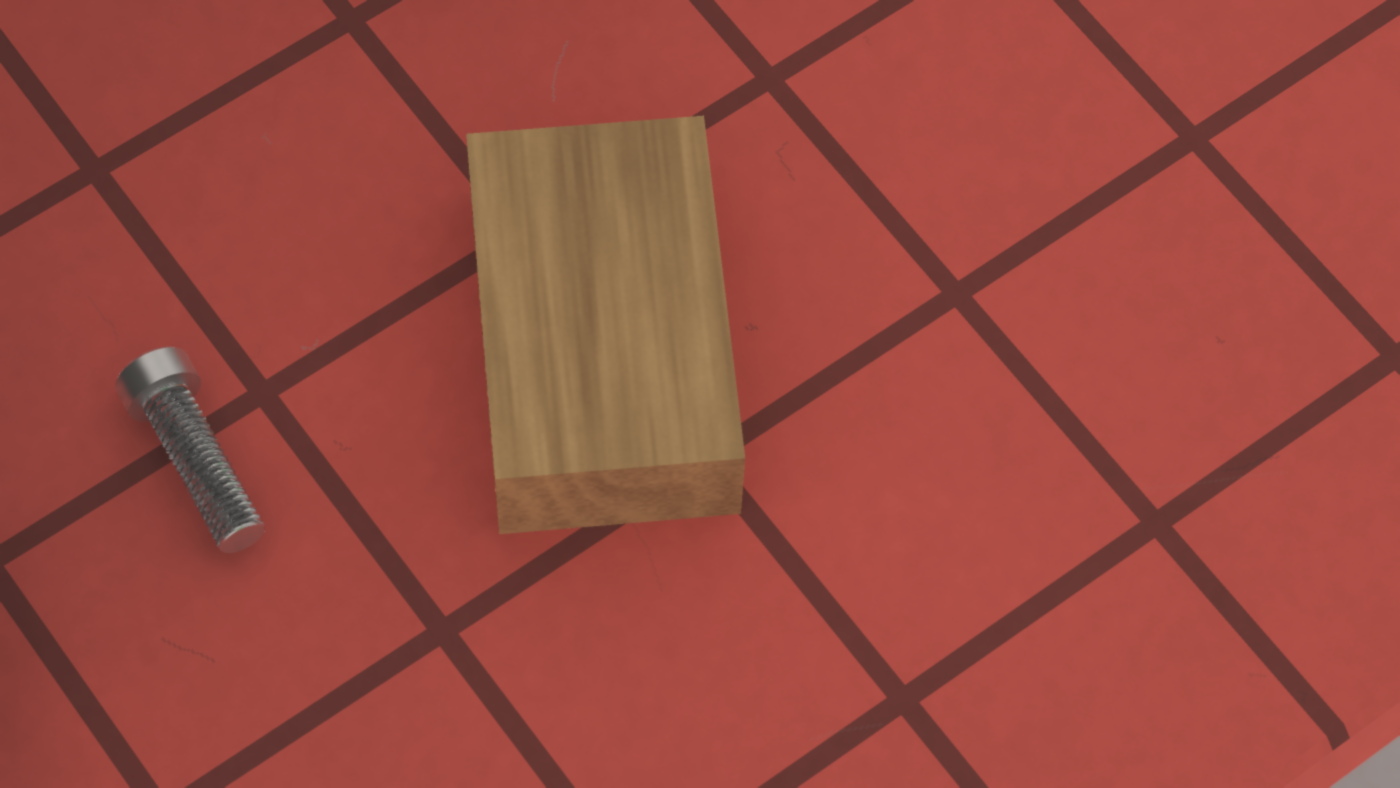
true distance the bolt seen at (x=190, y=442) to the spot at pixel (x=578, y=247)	0.07 metres
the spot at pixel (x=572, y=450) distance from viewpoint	0.50 metres
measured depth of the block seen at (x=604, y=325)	0.51 metres
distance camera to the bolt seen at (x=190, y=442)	0.51 metres
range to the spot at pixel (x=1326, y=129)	0.55 metres
